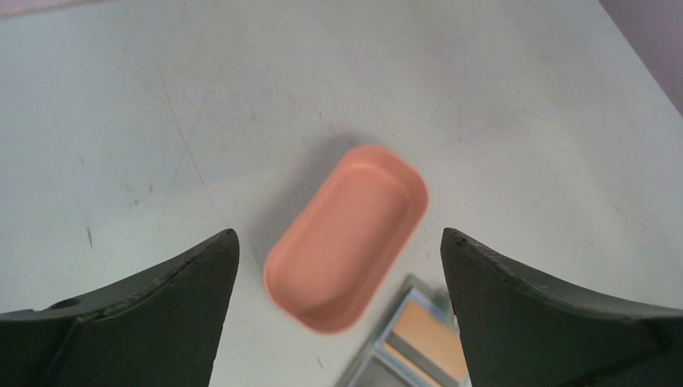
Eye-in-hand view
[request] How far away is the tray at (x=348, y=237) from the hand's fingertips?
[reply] roughly 219 millimetres
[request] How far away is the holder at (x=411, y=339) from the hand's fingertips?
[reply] roughly 235 millimetres
